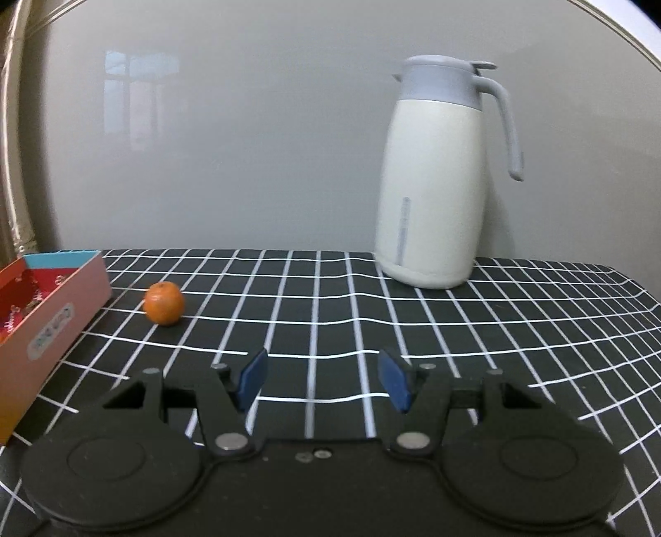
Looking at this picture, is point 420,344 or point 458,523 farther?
point 420,344

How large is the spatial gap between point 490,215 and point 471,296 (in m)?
0.181

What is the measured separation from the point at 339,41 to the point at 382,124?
139 mm

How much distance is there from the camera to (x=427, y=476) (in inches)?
1.78

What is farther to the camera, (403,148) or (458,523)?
(403,148)

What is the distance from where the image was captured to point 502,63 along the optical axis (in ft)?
1.061

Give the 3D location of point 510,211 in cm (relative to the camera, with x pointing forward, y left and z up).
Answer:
(42.3, -30.1, 11.0)

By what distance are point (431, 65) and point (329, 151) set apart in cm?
19.4

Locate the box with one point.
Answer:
[54,318]

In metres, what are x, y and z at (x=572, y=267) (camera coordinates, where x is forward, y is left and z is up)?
(0.413, -0.439, 0.021)

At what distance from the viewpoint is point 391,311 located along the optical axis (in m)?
0.300

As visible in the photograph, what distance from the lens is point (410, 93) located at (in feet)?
0.900

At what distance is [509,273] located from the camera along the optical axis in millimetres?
385

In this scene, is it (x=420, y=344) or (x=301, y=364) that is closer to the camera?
(x=301, y=364)

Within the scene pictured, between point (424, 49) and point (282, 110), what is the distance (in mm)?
225

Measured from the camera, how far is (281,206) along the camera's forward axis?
44.0cm

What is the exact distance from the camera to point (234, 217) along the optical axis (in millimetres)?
448

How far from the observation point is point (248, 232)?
45.6 cm
